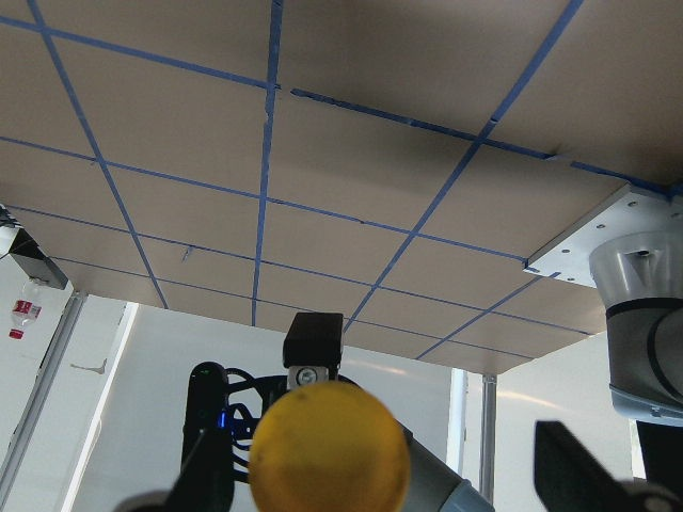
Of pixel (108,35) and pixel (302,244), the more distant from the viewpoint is pixel (302,244).
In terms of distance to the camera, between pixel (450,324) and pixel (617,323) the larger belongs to pixel (450,324).
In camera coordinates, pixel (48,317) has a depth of 53.3 inches.
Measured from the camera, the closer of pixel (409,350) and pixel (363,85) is pixel (363,85).
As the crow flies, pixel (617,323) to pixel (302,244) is 19.7 inches.
